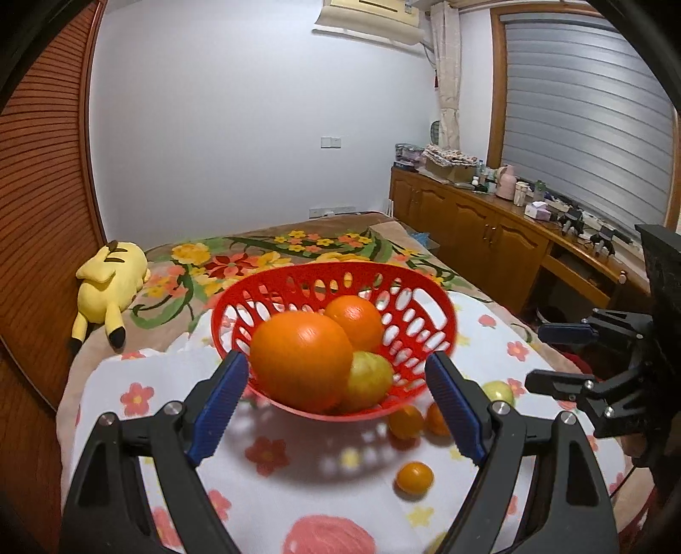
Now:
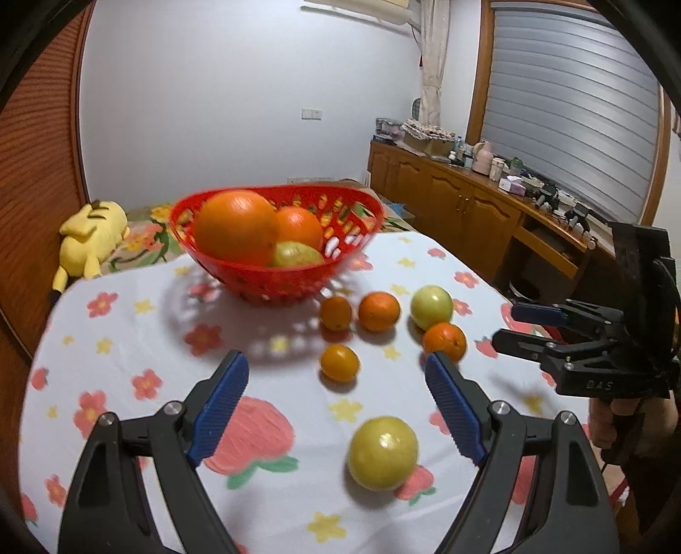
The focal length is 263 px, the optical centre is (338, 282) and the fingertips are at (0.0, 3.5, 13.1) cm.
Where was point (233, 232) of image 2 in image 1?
[310, 379]
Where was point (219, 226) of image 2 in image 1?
[290, 374]
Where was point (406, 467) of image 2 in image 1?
out of view
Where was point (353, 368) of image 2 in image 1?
[427, 482]
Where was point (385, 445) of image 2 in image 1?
out of view
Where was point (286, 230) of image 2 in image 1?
[347, 332]
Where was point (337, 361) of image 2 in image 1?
[413, 478]
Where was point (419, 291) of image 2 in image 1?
[485, 389]
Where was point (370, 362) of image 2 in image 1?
[438, 466]
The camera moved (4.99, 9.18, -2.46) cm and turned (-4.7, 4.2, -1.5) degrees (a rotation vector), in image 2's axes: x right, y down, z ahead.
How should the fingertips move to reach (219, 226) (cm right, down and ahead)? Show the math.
Match in image 1: (290, 374)
Lens distortion: too large to triangulate
Depth by eye ≈ 19.3 cm
Right of the camera ≈ -9.6 cm
Down from the camera ≈ -4.5 cm
From the fingertips = (right, down, depth) − fingertips = (-9.6, -4.5, 19.3) − (0.0, 3.5, 13.1) = (-9.6, -8.0, 6.2) cm
Is that point where the fingertips would close? no
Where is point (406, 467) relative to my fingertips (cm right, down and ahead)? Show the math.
Match in image 1: out of view, so can't triangulate
Depth by eye ≈ 12.9 cm
Right of the camera ≈ 4.2 cm
Down from the camera ≈ 11.5 cm
From the fingertips = (right, down, depth) − fingertips = (4.2, 11.5, 12.9) − (0.0, 3.5, 13.1) = (4.2, 8.0, -0.2) cm
Is that point where the fingertips would close? no
